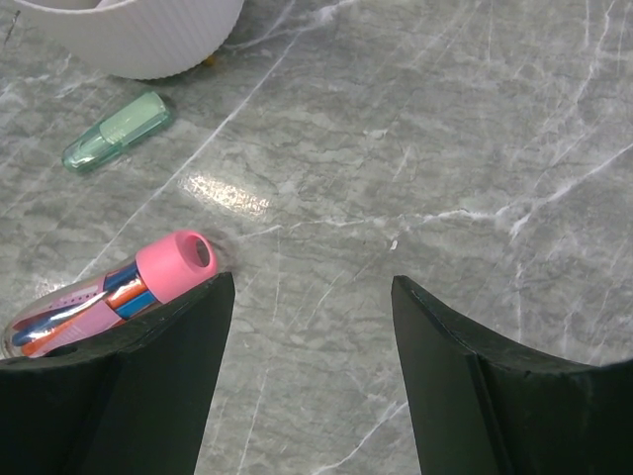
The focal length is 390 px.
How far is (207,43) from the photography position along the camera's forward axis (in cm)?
26.1

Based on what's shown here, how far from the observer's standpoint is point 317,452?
26.6 cm

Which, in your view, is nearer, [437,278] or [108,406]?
[108,406]

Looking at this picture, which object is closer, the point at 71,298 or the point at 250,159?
the point at 71,298

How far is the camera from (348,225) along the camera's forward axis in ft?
0.926

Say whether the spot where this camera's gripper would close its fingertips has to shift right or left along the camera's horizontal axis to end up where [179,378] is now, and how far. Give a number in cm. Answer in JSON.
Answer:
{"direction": "left", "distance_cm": 3.1}

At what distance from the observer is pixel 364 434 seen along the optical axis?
26.7cm

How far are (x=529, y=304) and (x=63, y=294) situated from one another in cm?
31.3

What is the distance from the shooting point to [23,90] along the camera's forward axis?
0.298 m

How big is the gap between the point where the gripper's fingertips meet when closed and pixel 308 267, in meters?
0.130

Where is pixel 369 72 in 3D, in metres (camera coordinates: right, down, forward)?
(0.035, -0.123, 0.294)

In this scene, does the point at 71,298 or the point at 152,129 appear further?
the point at 152,129

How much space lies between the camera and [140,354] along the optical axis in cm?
7.8

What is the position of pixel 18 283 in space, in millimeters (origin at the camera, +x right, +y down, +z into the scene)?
(-224, 35, 282)

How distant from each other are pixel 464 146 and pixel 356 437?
0.221 metres

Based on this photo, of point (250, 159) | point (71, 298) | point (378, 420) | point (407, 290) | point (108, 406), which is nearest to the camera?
point (108, 406)

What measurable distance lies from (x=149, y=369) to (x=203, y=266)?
7.15 inches

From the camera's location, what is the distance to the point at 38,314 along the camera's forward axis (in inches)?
9.44

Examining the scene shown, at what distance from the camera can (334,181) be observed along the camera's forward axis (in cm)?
28.6

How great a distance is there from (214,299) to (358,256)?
165mm

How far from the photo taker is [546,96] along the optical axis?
290mm

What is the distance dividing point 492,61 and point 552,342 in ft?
0.692

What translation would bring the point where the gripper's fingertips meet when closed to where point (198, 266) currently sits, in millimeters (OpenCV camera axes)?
(-75, 2, 101)

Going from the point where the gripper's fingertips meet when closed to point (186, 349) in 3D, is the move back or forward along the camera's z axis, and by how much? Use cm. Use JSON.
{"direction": "back", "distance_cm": 4.8}

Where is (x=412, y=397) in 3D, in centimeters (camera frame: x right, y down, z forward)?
(2.6, 4.8, 11.5)

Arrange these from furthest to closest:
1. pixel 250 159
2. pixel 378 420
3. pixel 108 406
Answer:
pixel 250 159
pixel 378 420
pixel 108 406

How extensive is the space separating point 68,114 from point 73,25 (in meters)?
0.107
